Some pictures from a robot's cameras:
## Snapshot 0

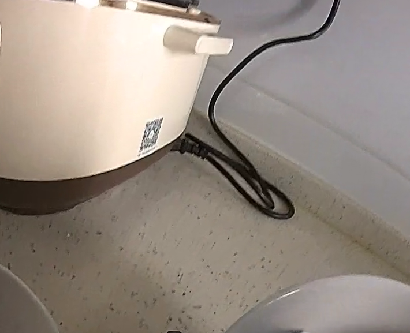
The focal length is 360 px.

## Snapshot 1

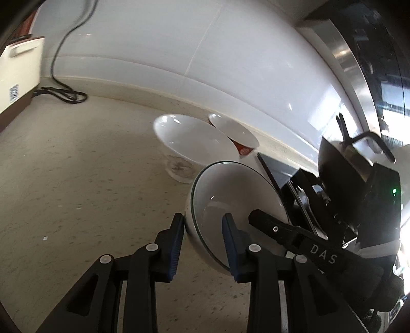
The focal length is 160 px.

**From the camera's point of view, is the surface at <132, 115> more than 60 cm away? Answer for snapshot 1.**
No

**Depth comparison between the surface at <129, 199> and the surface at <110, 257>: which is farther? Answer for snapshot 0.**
Of the surface at <129, 199> and the surface at <110, 257>, the camera is farther from the surface at <129, 199>.

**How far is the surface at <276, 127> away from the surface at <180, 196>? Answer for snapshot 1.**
The segment joining the surface at <276, 127> and the surface at <180, 196> has a length of 40.8 cm.

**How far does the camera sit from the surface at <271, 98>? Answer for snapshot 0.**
The z-distance from the camera to the surface at <271, 98> is 41.5 cm.

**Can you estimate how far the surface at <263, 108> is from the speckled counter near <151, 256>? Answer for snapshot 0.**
Measured in 3D, the distance from the speckled counter near <151, 256> to the surface at <263, 108> is 24.0 cm.

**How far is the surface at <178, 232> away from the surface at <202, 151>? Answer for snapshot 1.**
The surface at <202, 151> lies at a distance from the surface at <178, 232> of about 16.5 cm.

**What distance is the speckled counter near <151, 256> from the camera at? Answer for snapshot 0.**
The image puts the speckled counter near <151, 256> at a depth of 26.0 cm.

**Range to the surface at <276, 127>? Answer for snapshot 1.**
As far as I can tell, the surface at <276, 127> is 44.9 cm from the camera.

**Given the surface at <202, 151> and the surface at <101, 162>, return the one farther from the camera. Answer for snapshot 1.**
For the surface at <202, 151> versus the surface at <101, 162>, the deeper object is the surface at <202, 151>.

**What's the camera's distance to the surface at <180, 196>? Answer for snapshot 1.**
The surface at <180, 196> sits 19.1 cm from the camera.

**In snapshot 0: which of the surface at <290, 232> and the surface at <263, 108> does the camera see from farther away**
Of the surface at <290, 232> and the surface at <263, 108>, the more remote from the camera is the surface at <263, 108>.

